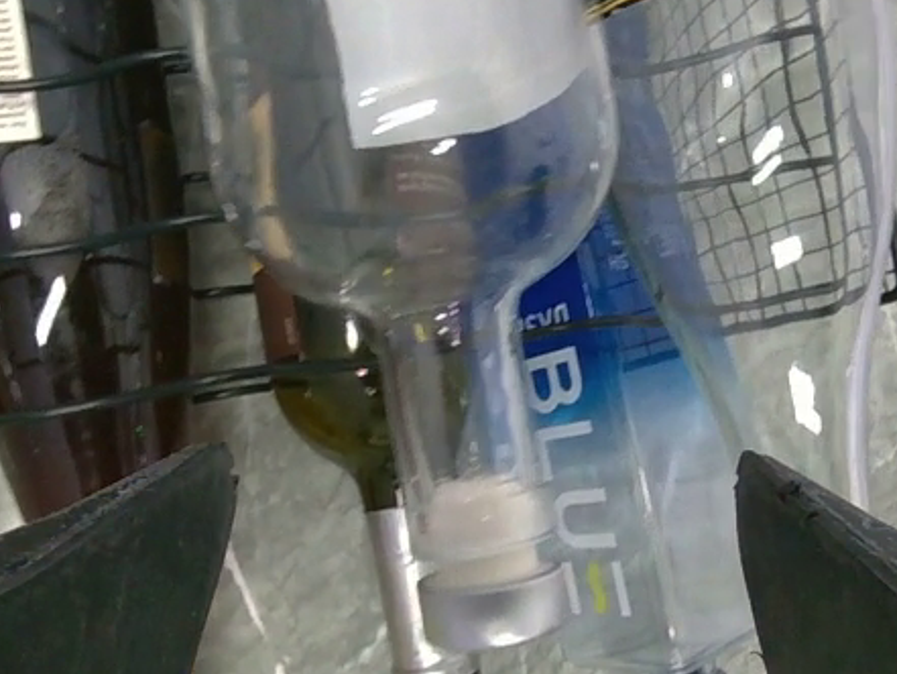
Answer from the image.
Q: would the bottle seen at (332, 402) travel farther from the camera or closer to it on its way to the silver cap seen at (487, 615)?
A: closer
Q: In the wrist camera image, does the bottle need to be moved right or left to be at the silver cap seen at (487, 615)?
A: right
Q: Down or up in the picture: which way must the bottle go to end up at the silver cap seen at (487, 615)?
A: down
